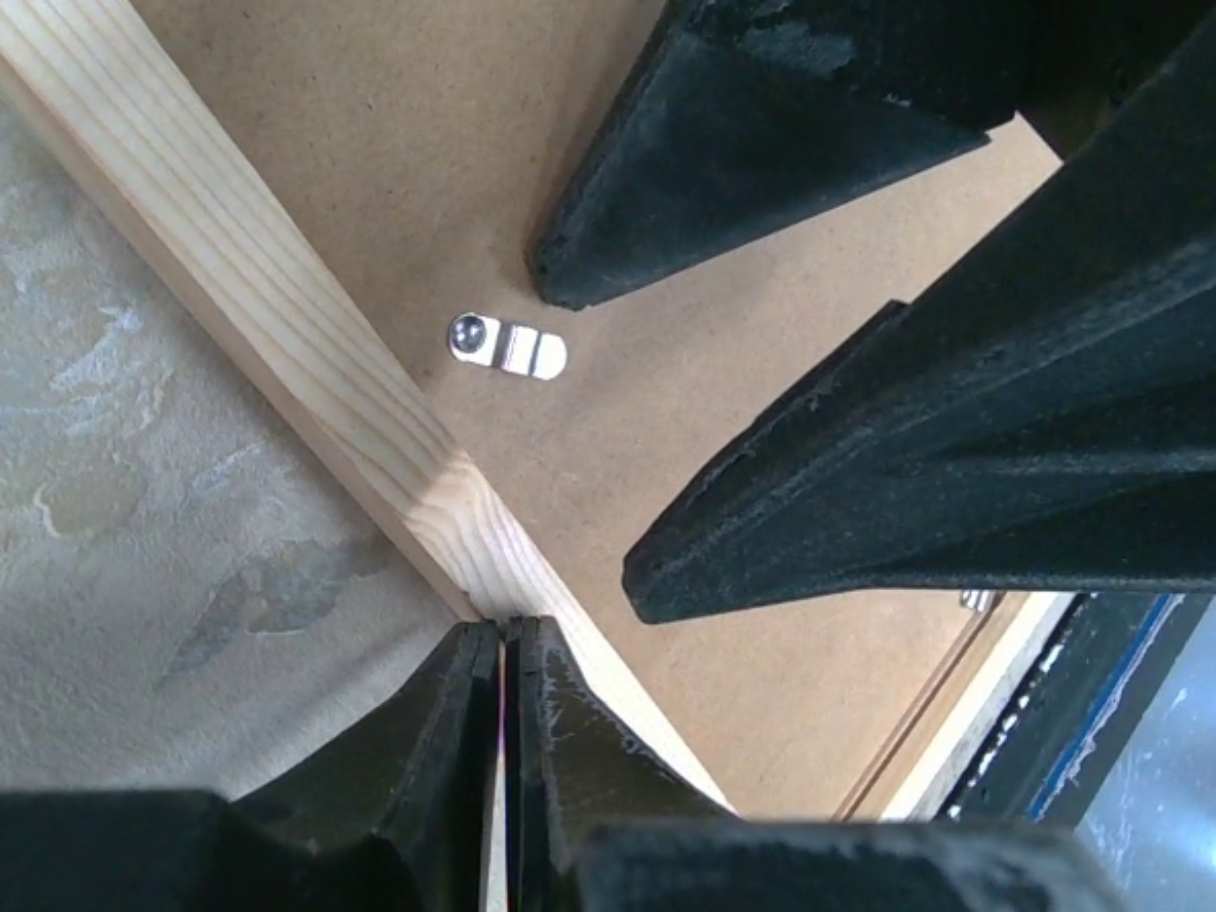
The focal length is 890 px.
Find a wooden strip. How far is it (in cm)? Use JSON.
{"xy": [68, 54], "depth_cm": 9.3}
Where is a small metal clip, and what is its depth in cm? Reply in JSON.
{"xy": [516, 348], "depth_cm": 14.5}
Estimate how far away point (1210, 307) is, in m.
0.07
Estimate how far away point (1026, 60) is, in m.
0.12
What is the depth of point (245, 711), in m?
0.14
